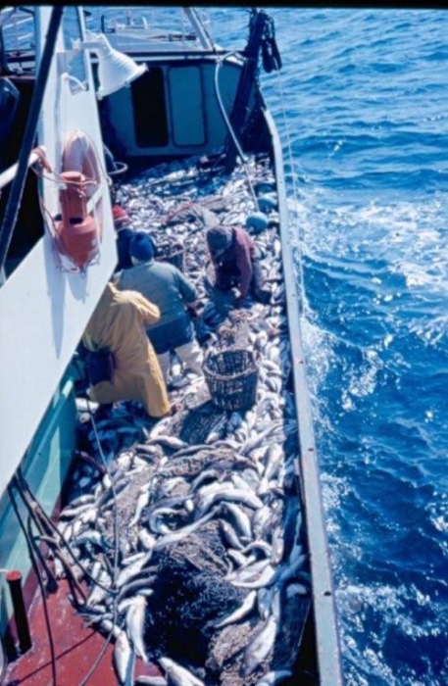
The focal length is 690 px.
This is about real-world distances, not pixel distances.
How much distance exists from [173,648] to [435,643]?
3.19 metres

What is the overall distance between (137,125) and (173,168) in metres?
1.51

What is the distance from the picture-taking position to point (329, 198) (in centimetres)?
1894

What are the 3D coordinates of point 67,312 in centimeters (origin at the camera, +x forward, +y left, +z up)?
(654, 148, 29)

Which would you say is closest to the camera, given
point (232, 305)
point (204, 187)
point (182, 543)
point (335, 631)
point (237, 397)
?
point (335, 631)

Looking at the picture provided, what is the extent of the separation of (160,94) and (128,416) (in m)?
11.5

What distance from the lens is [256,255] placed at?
12.0 metres

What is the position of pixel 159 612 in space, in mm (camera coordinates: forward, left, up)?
(6414, 600, -2496)

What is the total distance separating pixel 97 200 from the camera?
7074 mm

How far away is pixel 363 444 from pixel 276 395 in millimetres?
2245

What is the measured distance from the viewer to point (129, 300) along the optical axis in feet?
26.7

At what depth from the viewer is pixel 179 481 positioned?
26.1ft

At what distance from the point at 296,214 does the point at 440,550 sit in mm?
11332

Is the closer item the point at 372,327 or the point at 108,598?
the point at 108,598

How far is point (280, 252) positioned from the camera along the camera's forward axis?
12.5 m

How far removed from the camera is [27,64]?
1159cm

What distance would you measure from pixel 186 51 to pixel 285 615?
1553 cm

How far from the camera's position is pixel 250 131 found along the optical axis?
18.6 m

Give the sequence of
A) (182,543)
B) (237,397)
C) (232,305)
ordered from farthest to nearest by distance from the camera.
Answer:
(232,305) → (237,397) → (182,543)

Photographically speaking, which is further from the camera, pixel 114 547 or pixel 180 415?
pixel 180 415

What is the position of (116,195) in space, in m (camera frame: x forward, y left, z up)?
(15.35, 2.39, 3.28)

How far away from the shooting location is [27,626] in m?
6.27

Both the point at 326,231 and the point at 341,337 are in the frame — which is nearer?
the point at 341,337
